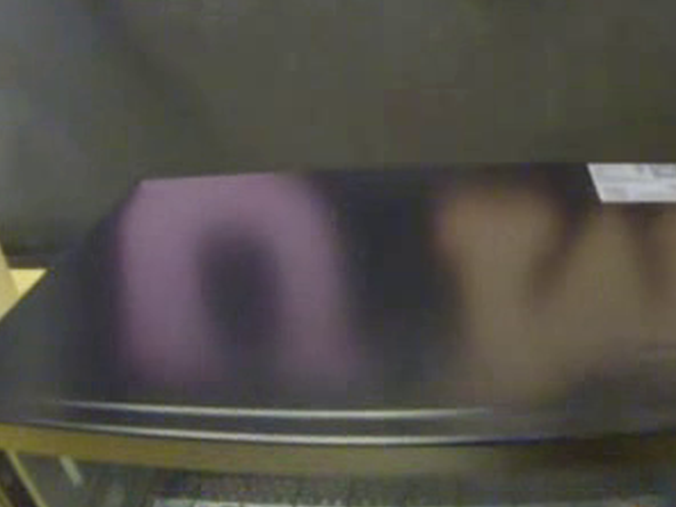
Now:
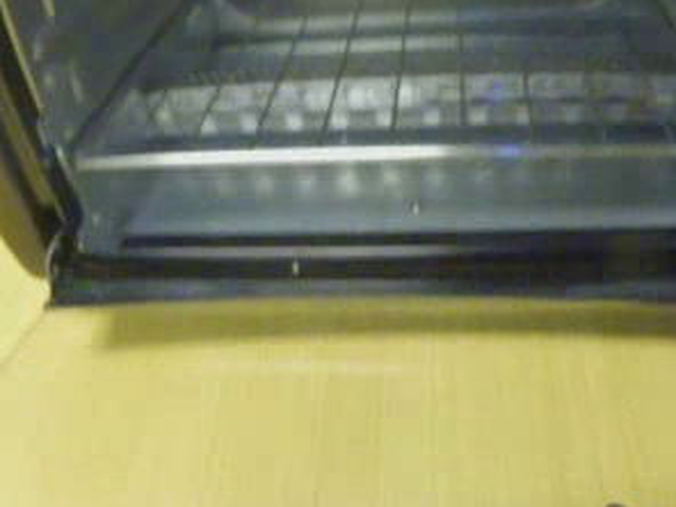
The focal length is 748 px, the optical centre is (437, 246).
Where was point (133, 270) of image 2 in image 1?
out of view
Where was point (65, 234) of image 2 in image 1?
out of view
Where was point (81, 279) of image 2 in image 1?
out of view
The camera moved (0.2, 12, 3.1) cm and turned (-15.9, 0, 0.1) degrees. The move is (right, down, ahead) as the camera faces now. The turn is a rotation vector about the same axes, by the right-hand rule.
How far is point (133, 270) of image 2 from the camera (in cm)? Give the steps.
In image 1: out of view, so can't triangulate
Depth by eye ~ 25.9 cm
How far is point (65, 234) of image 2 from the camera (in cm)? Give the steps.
In image 1: out of view, so can't triangulate
Depth by eye ~ 25.4 cm
